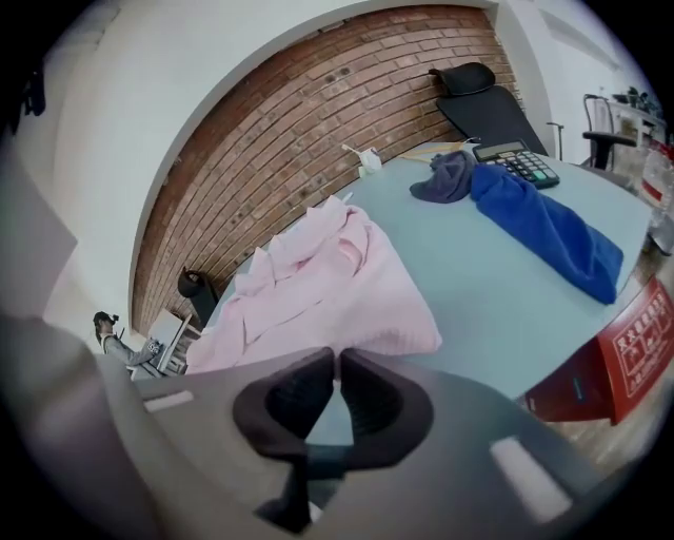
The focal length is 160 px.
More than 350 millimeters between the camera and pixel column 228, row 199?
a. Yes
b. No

a.

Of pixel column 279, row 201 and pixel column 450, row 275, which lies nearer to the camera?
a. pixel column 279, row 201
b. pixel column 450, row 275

b.

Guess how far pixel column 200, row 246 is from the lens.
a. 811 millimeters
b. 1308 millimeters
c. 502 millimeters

a.

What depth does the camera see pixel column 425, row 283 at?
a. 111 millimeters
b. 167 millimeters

b.

